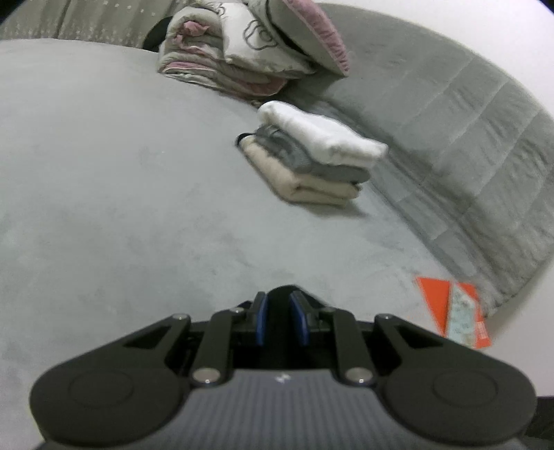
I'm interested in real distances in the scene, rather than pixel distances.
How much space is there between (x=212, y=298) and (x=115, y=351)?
0.447ft

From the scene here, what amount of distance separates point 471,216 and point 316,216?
1.446 ft

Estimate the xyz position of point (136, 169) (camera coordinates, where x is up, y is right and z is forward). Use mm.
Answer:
(80, -172, 259)

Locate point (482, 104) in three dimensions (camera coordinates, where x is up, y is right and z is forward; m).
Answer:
(0.402, 0.599, 0.522)

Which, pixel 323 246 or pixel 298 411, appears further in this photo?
pixel 323 246

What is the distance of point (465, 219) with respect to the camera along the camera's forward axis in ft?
1.770

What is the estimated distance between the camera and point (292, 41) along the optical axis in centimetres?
70.2

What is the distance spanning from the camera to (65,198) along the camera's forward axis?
170 millimetres

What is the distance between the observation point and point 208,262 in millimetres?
222

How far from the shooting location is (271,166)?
1.319 feet

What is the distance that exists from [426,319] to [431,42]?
36.61 inches

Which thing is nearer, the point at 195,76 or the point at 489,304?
the point at 489,304

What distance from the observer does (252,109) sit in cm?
79.1

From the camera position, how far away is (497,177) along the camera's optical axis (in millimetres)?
495

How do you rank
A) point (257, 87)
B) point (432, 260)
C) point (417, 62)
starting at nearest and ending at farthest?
point (432, 260)
point (417, 62)
point (257, 87)

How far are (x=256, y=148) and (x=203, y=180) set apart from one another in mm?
151

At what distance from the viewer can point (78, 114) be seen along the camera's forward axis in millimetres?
267

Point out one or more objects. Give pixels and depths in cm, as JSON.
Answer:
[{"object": "orange card", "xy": [449, 311], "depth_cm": 38.9}, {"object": "grey bed", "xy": [121, 179], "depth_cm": 23.2}]
